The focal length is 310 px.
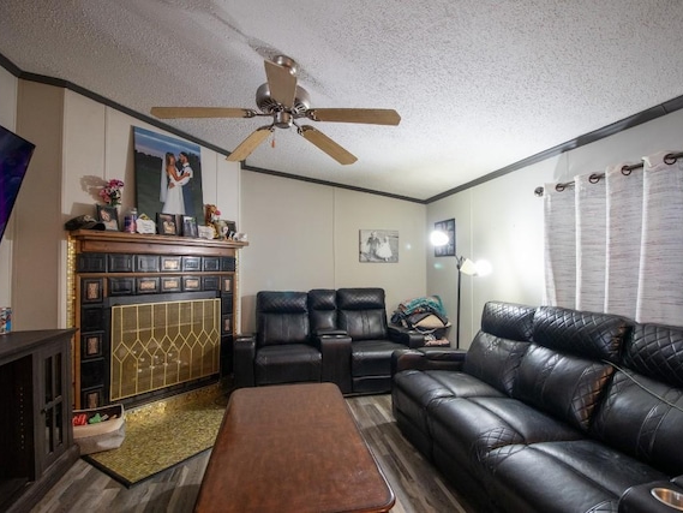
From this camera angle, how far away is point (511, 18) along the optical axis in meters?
1.37

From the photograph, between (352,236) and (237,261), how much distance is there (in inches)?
63.4

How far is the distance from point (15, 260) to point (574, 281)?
162 inches

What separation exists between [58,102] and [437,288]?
13.9 feet

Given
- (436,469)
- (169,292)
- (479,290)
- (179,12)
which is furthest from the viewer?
(479,290)

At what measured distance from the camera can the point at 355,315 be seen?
3.89 m

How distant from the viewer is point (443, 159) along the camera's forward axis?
3079 mm

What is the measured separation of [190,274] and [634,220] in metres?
3.57

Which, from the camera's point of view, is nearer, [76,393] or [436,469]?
[436,469]

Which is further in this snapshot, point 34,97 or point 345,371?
point 345,371

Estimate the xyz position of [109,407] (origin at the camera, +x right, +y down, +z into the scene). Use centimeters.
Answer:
(-176, 116, 241)

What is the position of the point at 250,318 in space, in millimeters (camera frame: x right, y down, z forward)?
(-1106, 766, 3803)

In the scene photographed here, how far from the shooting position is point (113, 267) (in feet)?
8.25

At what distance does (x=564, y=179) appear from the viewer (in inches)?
98.9

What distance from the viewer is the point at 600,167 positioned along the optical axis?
2234 mm

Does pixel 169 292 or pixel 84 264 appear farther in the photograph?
pixel 169 292

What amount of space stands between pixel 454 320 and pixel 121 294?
139 inches

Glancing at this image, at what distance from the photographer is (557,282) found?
246cm

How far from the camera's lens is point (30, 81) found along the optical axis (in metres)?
2.22

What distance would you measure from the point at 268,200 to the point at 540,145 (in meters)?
2.99

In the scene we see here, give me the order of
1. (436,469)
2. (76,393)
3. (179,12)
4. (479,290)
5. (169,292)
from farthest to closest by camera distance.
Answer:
(479,290) → (169,292) → (76,393) → (436,469) → (179,12)

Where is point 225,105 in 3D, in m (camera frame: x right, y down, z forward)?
(-0.89, -1.17, 2.40)

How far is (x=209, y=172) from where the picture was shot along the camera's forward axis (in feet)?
10.9
